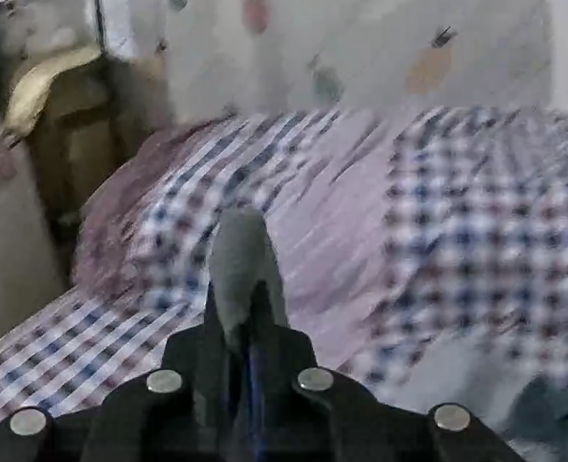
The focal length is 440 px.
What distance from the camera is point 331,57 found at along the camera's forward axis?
41.30 inches

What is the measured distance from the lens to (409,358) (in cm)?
61.1

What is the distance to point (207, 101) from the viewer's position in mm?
1239

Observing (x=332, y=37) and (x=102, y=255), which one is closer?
(x=102, y=255)

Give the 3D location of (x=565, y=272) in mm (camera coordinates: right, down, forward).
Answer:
(416, 73, 556)

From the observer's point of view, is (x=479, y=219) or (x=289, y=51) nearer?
(x=479, y=219)

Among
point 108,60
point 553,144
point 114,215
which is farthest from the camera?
point 108,60

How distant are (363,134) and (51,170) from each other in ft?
2.928

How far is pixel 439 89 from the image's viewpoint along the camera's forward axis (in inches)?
38.73

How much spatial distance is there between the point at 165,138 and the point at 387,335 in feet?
2.417

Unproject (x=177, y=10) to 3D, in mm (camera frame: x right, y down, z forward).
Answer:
(-301, -636, 1145)

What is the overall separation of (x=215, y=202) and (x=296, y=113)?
38.7 centimetres

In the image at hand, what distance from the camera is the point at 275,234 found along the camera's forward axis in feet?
2.410

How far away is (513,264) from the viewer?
1.922 feet

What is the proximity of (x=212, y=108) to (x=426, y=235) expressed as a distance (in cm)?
82.8

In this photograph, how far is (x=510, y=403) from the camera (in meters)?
0.482

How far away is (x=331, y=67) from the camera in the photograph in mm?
1063

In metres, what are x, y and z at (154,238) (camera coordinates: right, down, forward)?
(-0.228, 0.016, 0.764)

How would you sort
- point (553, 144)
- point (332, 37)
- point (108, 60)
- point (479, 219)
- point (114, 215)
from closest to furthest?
point (479, 219) < point (553, 144) < point (114, 215) < point (332, 37) < point (108, 60)

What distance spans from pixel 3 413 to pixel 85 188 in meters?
0.813

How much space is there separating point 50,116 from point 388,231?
966 millimetres

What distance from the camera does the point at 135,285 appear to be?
0.781 meters

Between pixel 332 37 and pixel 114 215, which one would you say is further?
pixel 332 37
